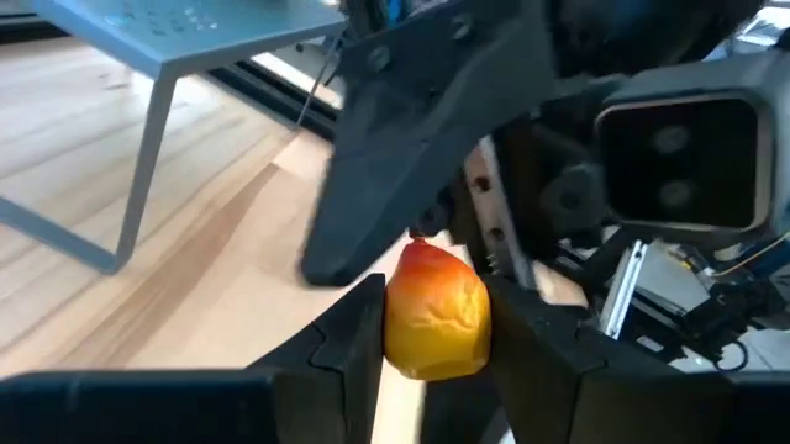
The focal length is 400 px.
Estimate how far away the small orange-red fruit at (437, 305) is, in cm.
9.6
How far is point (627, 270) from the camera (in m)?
0.552
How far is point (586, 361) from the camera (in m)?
0.061
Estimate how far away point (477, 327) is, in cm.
9.0
